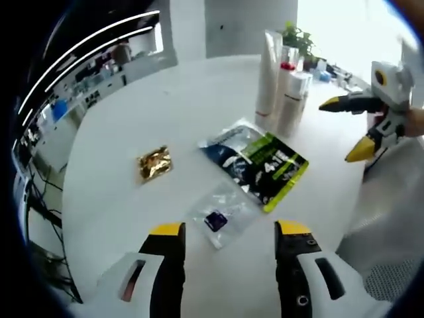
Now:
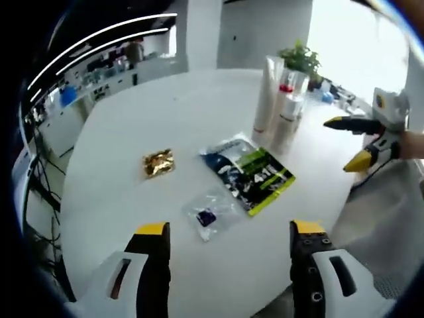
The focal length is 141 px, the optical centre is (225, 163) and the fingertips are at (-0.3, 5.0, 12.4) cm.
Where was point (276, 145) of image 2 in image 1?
[283, 128]
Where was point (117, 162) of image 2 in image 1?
[112, 168]
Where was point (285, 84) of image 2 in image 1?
[286, 62]
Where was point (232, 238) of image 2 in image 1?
[248, 242]
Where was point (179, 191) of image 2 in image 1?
[181, 193]
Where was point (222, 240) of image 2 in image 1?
[238, 245]
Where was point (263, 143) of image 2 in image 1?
[268, 127]
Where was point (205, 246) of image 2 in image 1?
[219, 254]
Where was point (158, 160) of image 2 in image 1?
[154, 160]
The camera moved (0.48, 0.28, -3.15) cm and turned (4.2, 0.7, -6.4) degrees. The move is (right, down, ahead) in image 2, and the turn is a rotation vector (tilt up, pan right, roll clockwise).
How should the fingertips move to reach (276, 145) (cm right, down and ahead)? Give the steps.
Match in image 1: (283, 128)
Lens distortion: small
With the camera's turn undone = (283, 128) rotated by (-4.2, -0.7, 6.4) degrees = (283, 145)
Shift in x = 283 − 276 = 7 px, too small to triangulate
Estimated depth ≈ 28.0 cm
Right of the camera ≈ 10.7 cm
Down from the camera ≈ -3.7 cm
From the fingertips = (right, down, depth) − fingertips = (10.7, -3.7, 28.0) − (-0.3, 5.0, 12.4) = (11.0, -8.7, 15.6) cm
Is that point where the fingertips would close? no
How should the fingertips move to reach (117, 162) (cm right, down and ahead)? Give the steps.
Match in image 1: (112, 168)
Lens distortion: too large to triangulate
Estimated depth ≈ 24.2 cm
Right of the camera ≈ -23.7 cm
Down from the camera ≈ -0.1 cm
From the fingertips = (right, down, depth) − fingertips = (-23.7, -0.1, 24.2) − (-0.3, 5.0, 12.4) = (-23.4, -5.1, 11.8) cm
Is that point where the fingertips would close? no
